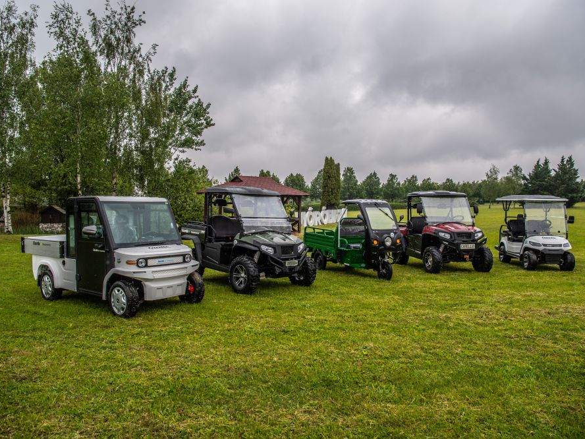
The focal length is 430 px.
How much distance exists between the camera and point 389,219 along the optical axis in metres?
12.2

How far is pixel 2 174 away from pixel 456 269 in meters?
22.3

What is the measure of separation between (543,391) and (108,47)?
80.2 ft

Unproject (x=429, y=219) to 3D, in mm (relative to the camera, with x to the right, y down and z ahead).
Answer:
(4354, -9, 13638)

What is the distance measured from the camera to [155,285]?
7.48 metres

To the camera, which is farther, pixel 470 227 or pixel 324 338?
pixel 470 227

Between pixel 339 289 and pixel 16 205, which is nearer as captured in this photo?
pixel 339 289

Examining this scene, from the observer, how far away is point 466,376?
4982 millimetres

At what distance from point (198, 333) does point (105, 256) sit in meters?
2.39

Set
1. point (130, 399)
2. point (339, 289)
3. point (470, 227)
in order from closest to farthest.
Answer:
point (130, 399) → point (339, 289) → point (470, 227)

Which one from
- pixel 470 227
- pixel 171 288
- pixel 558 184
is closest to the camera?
pixel 171 288

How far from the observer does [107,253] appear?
7.60 m

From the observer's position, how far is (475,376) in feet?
16.3

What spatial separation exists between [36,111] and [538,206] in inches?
981

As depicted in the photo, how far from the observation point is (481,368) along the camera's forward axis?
17.2 feet

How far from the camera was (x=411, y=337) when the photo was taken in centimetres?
640

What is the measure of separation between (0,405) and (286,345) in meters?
3.27

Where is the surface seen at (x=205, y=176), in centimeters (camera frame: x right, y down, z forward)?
(-668, -328, 3363)

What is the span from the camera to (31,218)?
2920 centimetres

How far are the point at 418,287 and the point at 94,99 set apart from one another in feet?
57.8

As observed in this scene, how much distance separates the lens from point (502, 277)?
1187cm

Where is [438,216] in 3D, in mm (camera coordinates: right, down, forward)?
(4636, -93, 13662)

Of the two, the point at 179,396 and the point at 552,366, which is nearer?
the point at 179,396
